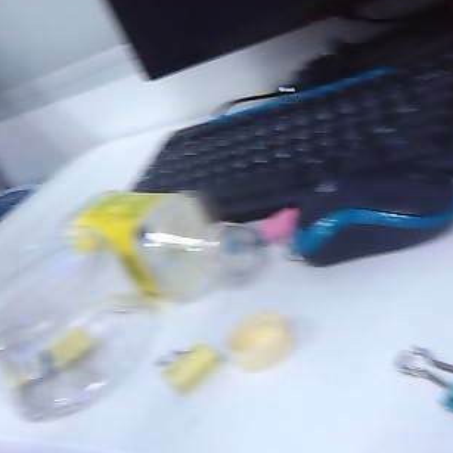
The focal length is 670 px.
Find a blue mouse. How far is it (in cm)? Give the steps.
Pixel: (357, 216)
Opposite edges: (365, 176), (381, 251)
Span in pixels = sqrt((381 - 365)**2 + (251 - 176)**2) = 77 px
Actual span ~ 4.2 cm
Distance = focal length * actual span / span in pixels = 670 * 4.2 / 77 = 36.5 cm
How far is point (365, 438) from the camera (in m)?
0.262
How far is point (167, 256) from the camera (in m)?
0.403
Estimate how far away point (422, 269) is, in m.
0.336
